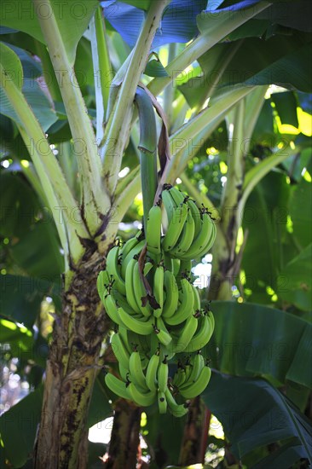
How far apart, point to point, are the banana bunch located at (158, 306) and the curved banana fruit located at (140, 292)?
They're about 0.07 m apart.
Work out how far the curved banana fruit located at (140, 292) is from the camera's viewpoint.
2.33 m from the camera.
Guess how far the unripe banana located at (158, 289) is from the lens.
It's 2.30 m away.
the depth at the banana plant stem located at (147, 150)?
Depth: 2.42 m.
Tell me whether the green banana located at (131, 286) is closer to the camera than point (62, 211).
Yes
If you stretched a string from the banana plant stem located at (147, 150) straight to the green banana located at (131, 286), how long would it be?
About 0.42 m, straight-line.
